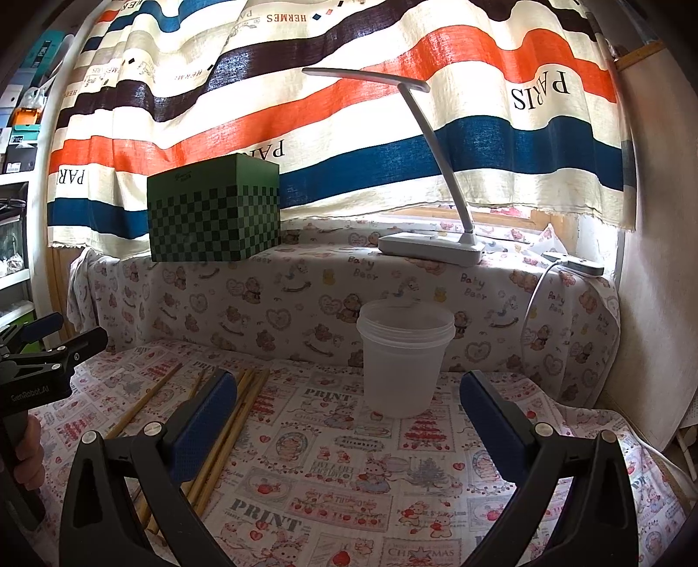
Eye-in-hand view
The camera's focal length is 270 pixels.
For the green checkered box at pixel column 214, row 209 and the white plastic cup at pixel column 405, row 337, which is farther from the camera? The green checkered box, it's more distant.
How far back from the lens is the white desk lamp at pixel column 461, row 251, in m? The white desk lamp at pixel column 461, row 251 sits about 0.28 meters away.
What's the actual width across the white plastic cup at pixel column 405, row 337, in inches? 3 inches or so.
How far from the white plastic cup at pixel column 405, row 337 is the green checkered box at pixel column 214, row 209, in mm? Approximately 265 millimeters.
